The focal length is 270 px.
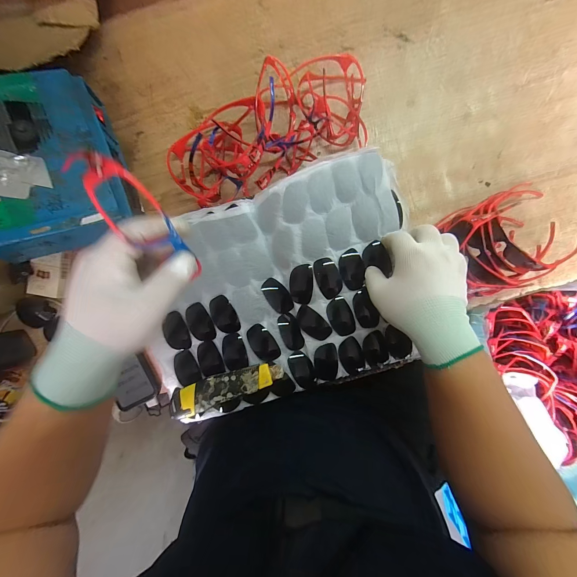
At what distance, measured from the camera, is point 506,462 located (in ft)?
0.86

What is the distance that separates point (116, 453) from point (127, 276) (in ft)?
2.53

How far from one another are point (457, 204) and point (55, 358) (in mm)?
578

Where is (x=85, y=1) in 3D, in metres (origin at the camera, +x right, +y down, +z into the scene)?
(-0.331, -0.469, 0.439)

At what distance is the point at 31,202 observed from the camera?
377mm

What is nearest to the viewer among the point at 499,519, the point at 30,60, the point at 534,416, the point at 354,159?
the point at 499,519

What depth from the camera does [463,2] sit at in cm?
45.2

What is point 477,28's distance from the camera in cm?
45.3

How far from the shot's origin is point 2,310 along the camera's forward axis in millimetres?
491

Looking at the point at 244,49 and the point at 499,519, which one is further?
the point at 244,49

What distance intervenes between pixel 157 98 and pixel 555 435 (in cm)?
102.0

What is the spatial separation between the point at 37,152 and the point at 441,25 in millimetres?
670

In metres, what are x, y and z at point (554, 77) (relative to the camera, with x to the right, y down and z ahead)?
(0.448, -0.356, 0.453)

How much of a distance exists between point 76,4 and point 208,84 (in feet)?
0.75

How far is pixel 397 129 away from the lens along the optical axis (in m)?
0.47

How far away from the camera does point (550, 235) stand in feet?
1.48

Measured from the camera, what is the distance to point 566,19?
1.476 ft

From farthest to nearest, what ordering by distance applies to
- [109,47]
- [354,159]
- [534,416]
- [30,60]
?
[534,416] > [109,47] > [30,60] > [354,159]

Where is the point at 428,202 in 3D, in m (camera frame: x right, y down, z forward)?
(0.244, -0.150, 0.470)

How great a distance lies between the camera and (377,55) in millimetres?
465

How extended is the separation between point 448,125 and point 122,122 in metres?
0.57

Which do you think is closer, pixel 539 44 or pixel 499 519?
pixel 499 519

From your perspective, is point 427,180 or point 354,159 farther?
point 427,180
